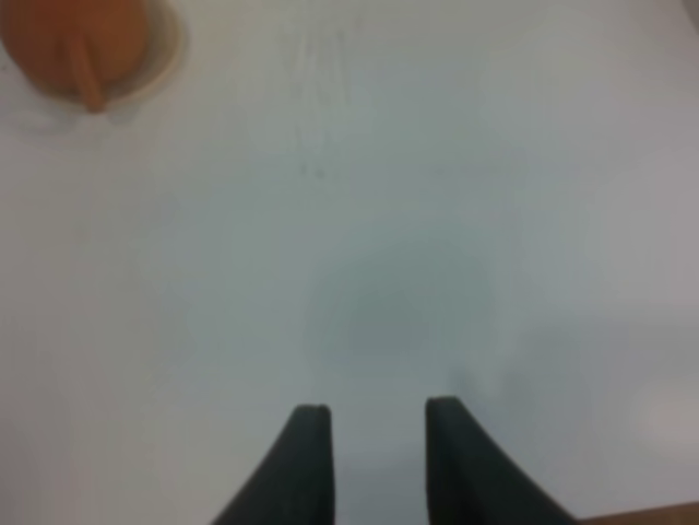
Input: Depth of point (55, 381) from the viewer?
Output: 35.5 centimeters.
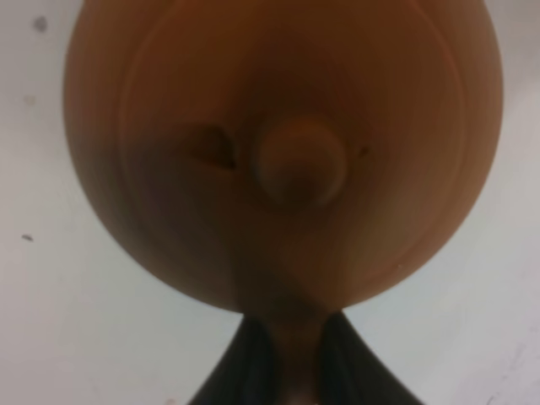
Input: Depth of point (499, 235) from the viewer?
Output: 19.0 centimeters.
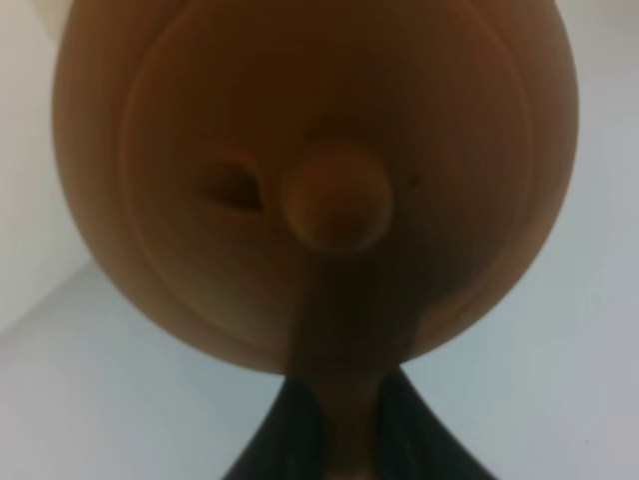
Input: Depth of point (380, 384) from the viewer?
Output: 10.7 centimeters.
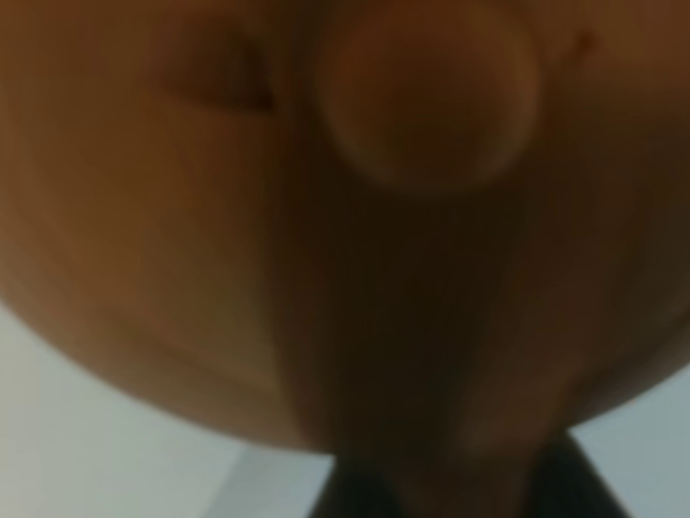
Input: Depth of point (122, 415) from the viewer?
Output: 40.0 centimeters.
